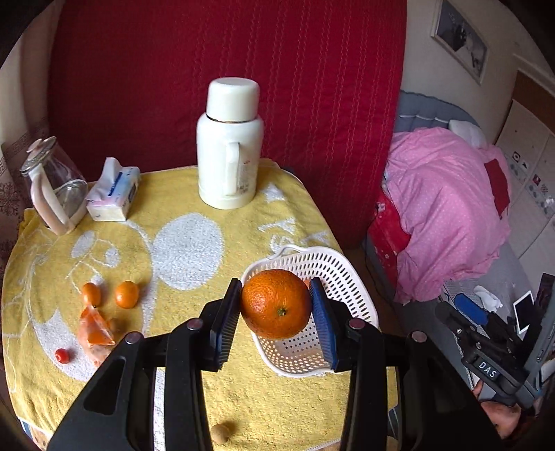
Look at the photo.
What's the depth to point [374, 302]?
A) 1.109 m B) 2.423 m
A) 1.109 m

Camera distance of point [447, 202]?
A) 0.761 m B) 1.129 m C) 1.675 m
A) 0.761 m

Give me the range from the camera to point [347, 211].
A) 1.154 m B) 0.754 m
A) 1.154 m

